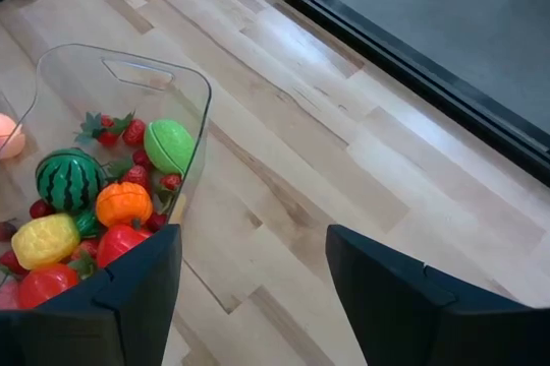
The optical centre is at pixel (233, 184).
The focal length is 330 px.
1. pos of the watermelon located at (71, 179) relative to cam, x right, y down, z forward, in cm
(-14.9, -0.1, 30.7)
